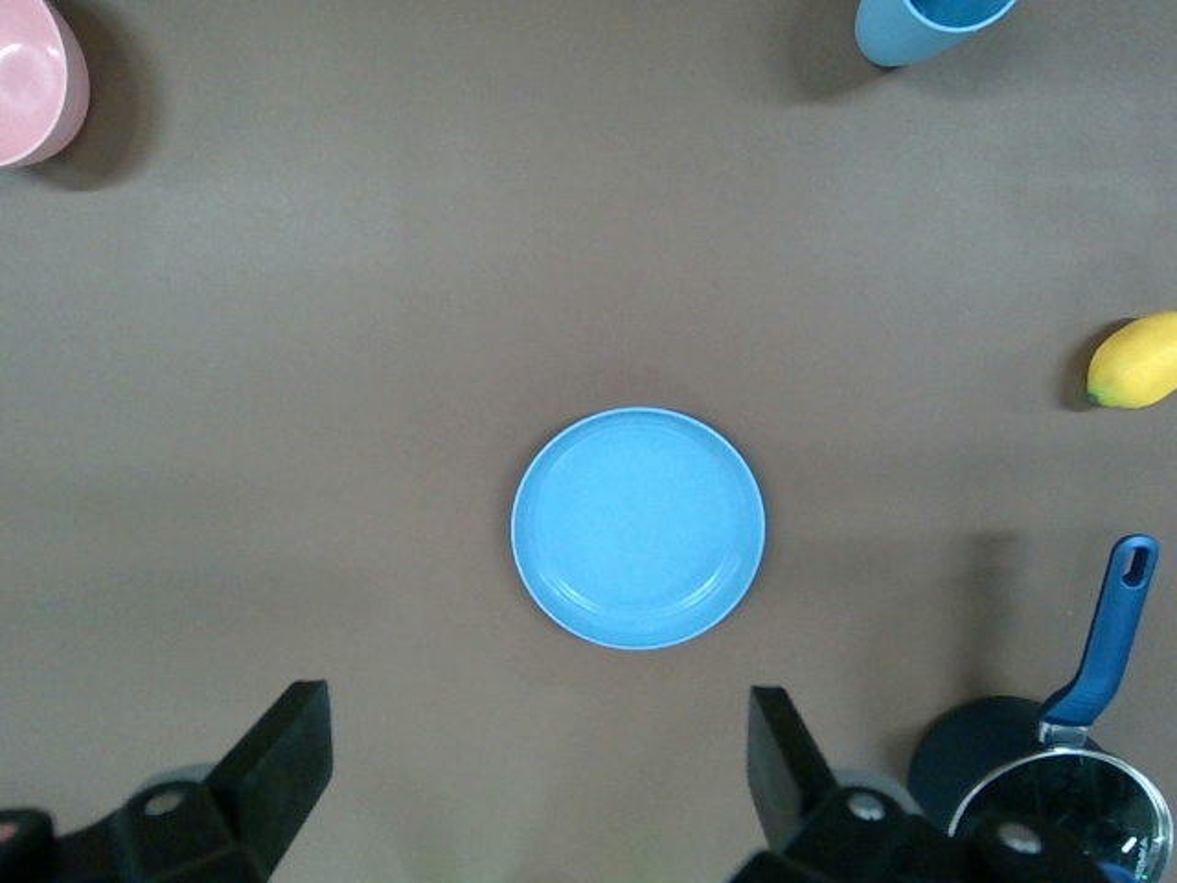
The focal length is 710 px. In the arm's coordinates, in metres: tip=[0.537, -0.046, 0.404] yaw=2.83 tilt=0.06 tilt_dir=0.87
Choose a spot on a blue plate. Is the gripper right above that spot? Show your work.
Blue plate: at (639, 506)
Where the gripper would land: (585, 434)
Gap right in the picture ≈ 0.041 m
Gap up in the picture ≈ -0.059 m
Picture right, in the arm's axes = (cos(yaw), sin(yaw)) = (cos(2.83), sin(2.83)) = (-0.952, 0.307)
Picture up, in the arm's axes = (-sin(yaw), cos(yaw)) = (-0.307, -0.952)
Move = gap right × picture right + gap up × picture up = 0.041 × (-0.952, 0.307) + (-0.059) × (-0.307, -0.952) = (-0.021, 0.069) m
New position = tip + move = (0.537, -0.046) + (-0.021, 0.069) = (0.516, 0.023) m
Length of the move = √((-0.021)² + 0.069²) = 0.072 m
Lined up (within 0.02 m)? 0.072 ≥ 0.02, so no
